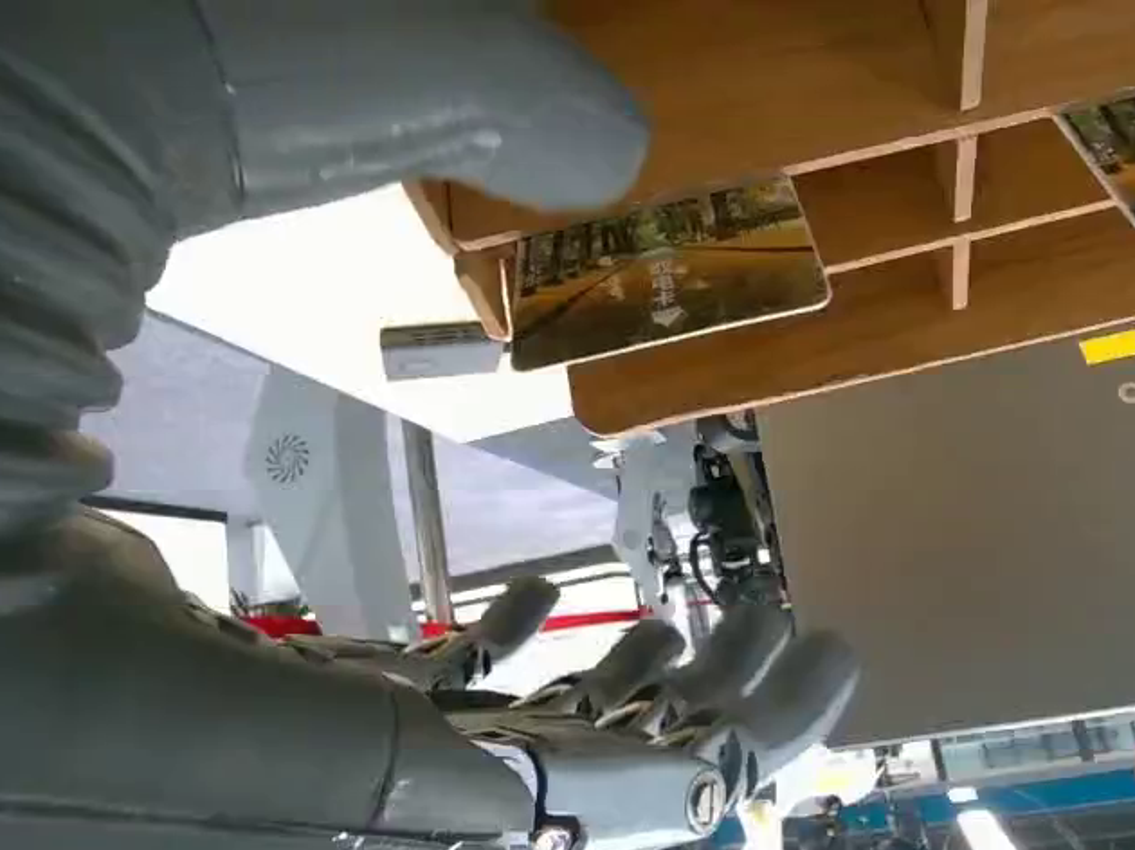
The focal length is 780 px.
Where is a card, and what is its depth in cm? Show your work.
Position in the image: (685, 269)
Opposite edges: (509, 307), (811, 240)
Size in pixels = √((811 - 509)² + (307 - 240)²) = 309 px
True size ≈ 5.7 cm
Distance from the camera = focal length · true size / size in pixels = 780 · 5.7 / 309 = 14.4 cm
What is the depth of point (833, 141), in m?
0.149
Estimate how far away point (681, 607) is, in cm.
213.6
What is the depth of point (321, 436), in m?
1.431
